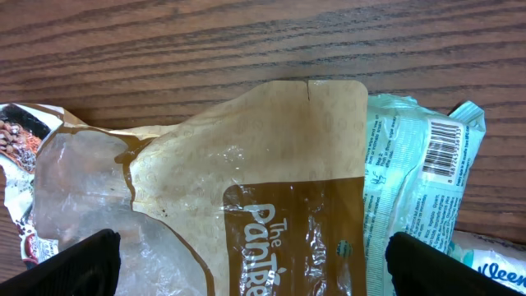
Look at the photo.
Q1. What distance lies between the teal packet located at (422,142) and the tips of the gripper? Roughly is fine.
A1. 9 cm

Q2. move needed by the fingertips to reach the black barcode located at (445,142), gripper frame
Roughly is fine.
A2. Right by 8 cm, up by 2 cm and forward by 4 cm

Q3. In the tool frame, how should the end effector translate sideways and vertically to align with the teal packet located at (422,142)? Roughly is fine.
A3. Right by 7 cm and up by 2 cm

